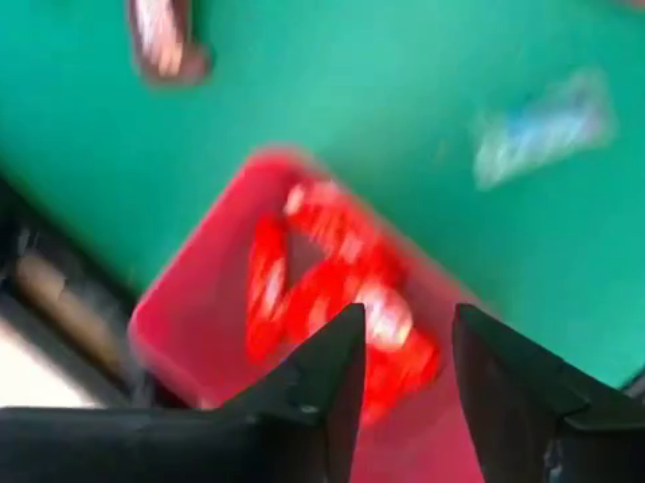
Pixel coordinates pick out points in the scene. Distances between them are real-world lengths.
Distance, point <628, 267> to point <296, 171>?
Roughly 19.5 centimeters in a straight line.
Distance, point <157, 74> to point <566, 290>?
Roughly 27.1 centimeters in a straight line.
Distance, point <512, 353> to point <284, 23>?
Roughly 23.4 centimeters in a straight line.
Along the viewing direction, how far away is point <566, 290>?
I'd estimate 24.6 centimeters.
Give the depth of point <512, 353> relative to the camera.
7.3 centimeters, roughly.
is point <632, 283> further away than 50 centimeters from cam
no
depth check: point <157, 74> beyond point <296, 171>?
yes
